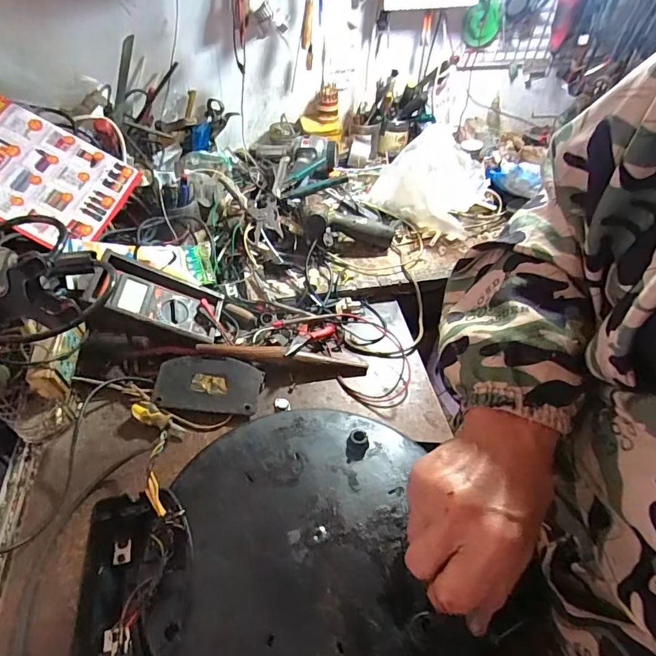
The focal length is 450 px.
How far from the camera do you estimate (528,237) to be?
38.8 cm

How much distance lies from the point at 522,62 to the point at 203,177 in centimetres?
88.7

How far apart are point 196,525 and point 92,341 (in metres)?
0.397

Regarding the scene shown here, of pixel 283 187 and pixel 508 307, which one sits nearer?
pixel 508 307

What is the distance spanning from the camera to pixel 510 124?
4.084 ft

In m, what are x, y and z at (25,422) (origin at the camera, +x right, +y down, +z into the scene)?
(-0.414, 0.130, 0.602)

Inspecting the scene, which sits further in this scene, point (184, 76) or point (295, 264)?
point (184, 76)

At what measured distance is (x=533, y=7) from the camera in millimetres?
1050

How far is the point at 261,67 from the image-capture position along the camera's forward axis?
3.411ft

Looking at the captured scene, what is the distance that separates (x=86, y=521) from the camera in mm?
551

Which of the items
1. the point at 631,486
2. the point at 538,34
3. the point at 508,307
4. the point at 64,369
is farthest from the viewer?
the point at 538,34

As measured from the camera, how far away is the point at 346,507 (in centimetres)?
47.1

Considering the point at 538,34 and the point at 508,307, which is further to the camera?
the point at 538,34

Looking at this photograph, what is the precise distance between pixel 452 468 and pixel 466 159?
2.800ft

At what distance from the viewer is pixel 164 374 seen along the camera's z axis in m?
0.685

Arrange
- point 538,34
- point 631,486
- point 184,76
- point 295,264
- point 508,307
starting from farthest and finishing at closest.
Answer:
point 538,34 > point 184,76 > point 295,264 > point 508,307 > point 631,486

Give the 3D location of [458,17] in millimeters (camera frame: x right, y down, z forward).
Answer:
(292, -696, 1007)

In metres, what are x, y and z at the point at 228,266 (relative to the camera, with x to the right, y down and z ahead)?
(-0.196, -0.119, 0.868)

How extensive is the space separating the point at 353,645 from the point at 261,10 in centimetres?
109.1

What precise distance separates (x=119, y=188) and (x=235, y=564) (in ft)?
2.158

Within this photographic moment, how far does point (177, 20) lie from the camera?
93.8 centimetres

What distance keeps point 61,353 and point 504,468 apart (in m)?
0.536

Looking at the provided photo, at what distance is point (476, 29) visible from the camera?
105.6cm
